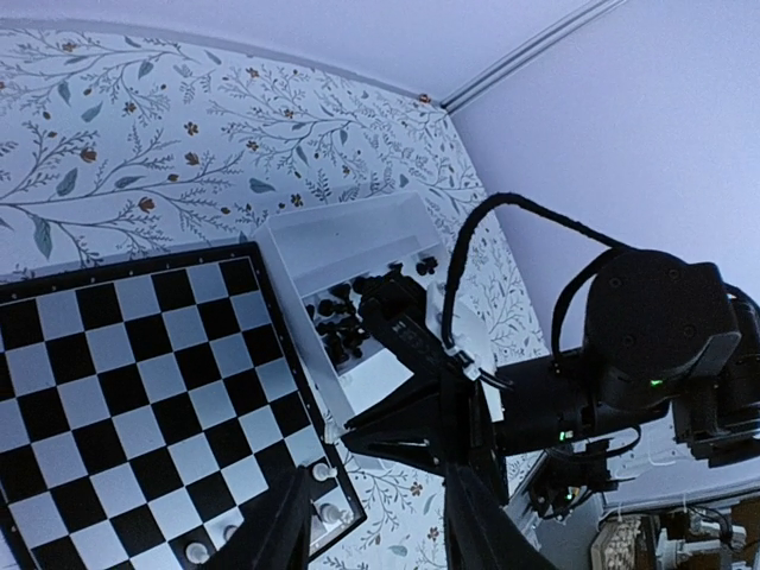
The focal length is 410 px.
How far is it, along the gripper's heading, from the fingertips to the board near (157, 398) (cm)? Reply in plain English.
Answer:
Ignoring sideways offset, the board near (157, 398) is ahead of the fingertips along the tool axis by 13.0 cm.
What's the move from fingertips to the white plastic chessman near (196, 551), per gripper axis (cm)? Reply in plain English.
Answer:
Reaching the white plastic chessman near (196, 551) means the fingers travel 12.9 cm to the left, 18.4 cm down and 5.6 cm forward.
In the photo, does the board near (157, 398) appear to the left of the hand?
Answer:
yes
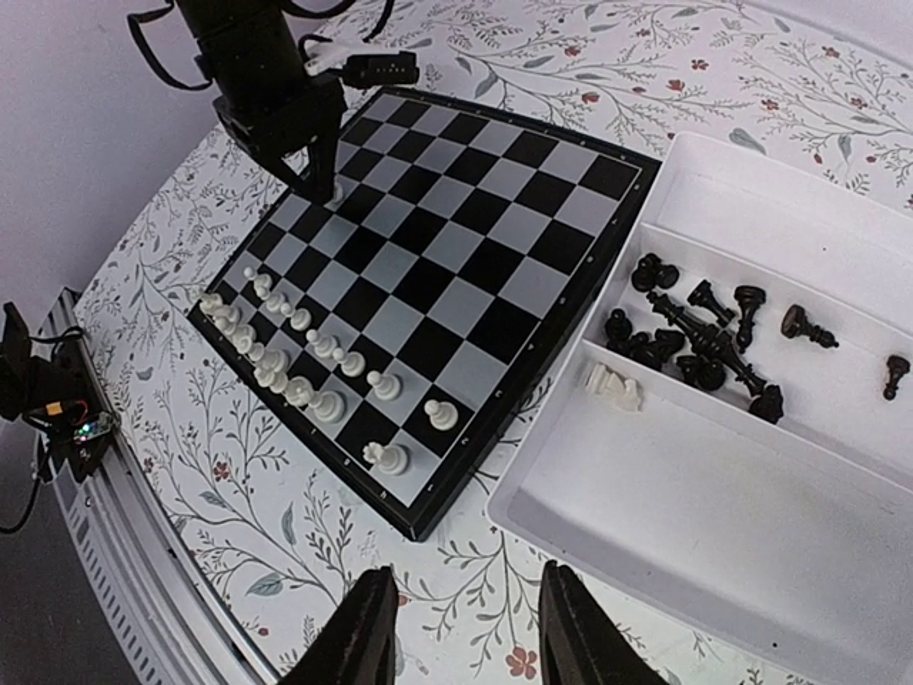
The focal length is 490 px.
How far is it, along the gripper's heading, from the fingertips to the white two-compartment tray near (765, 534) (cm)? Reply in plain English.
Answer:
Ignoring sideways offset, the white two-compartment tray near (765, 534) is ahead of the fingertips along the tool axis by 7.8 cm.
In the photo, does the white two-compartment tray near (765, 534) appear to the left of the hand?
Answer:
no
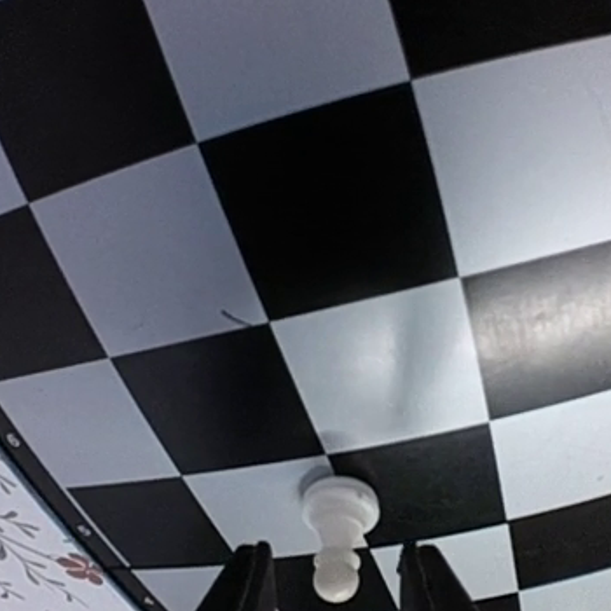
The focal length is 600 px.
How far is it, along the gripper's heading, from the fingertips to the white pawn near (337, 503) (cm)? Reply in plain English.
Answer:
Ignoring sideways offset, the white pawn near (337, 503) is ahead of the fingertips along the tool axis by 1.7 cm.
